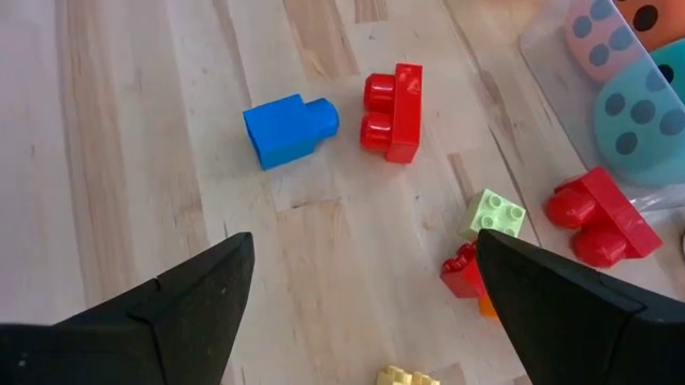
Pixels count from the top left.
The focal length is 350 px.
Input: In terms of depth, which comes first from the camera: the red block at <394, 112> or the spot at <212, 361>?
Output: I'd say the spot at <212, 361>.
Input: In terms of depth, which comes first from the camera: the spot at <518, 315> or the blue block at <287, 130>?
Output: I'd say the spot at <518, 315>.
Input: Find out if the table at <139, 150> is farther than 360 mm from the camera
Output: No.
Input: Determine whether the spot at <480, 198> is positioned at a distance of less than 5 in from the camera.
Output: No.
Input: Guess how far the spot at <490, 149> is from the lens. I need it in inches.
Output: Maybe 10.6 in.
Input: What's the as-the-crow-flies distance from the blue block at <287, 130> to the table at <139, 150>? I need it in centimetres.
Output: It's about 10.3 cm.
